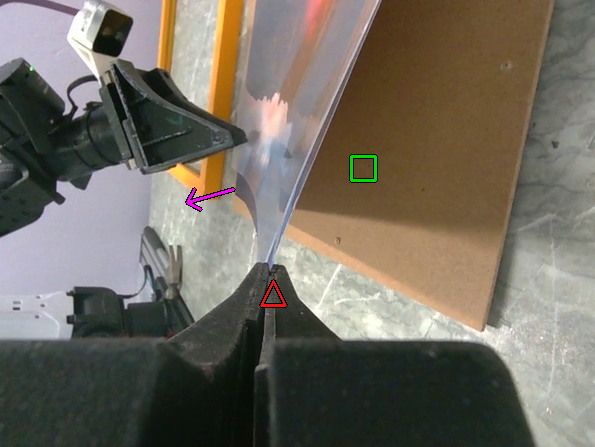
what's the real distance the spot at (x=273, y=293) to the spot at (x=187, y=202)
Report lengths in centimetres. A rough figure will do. 51 centimetres.
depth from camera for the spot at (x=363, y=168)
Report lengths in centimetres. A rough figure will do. 25 centimetres.
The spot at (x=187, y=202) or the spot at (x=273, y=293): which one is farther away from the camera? The spot at (x=187, y=202).
